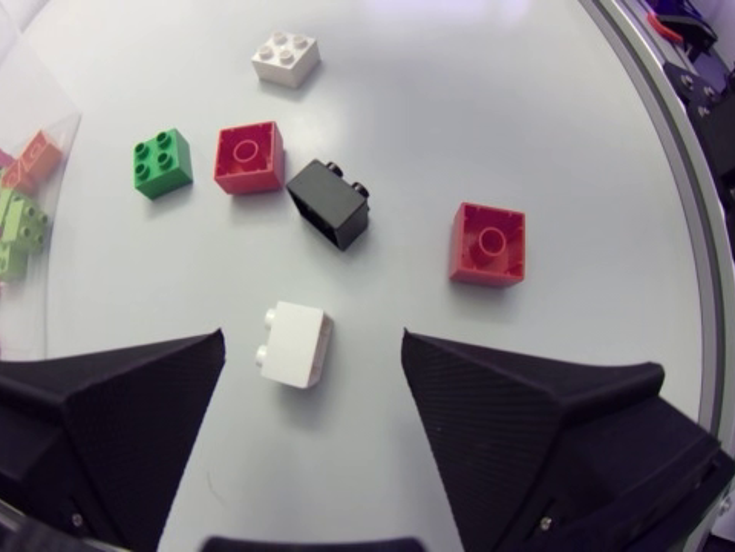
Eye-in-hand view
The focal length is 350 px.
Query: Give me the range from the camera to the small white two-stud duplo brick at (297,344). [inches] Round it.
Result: 5 inches
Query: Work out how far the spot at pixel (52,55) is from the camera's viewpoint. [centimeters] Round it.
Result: 23 centimeters
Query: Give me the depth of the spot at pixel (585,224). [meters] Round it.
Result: 0.17 meters
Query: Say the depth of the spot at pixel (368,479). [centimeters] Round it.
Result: 15 centimeters
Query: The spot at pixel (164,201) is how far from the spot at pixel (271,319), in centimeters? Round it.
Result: 11 centimeters
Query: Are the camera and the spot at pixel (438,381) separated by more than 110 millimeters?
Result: No
